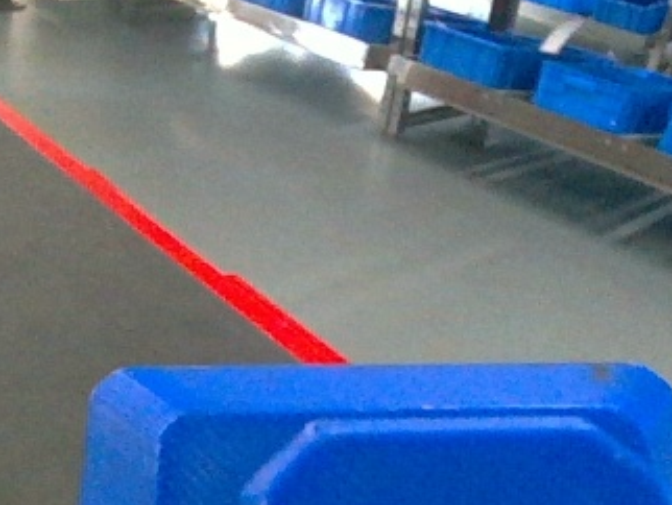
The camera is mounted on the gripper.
Q1. What is the range offset of point (78, 261) behind point (643, 414) in mm? Tell me briefly.
A1. I'd say 694 mm.

Q2. Does point (15, 282) or point (629, 441) sit farther from the camera? Tell me briefly.
A2. That's point (15, 282).

Q3. Is the camera closer to point (337, 393) than to point (44, 370)? Answer yes or no.
A3. yes

Q4. What's the range from the camera to point (604, 376) in mm? Tell me briefly.
A4. The depth is 75 mm.

Q5. Kindly provide the distance between point (643, 414) and point (337, 393). Measure in mm. Tell me briefly.
A5. It comes to 25 mm.

Q6. How far apart are point (15, 282) and point (604, 376) in real space, point to point in mm? Tell me briefly.
A6. About 707 mm apart.

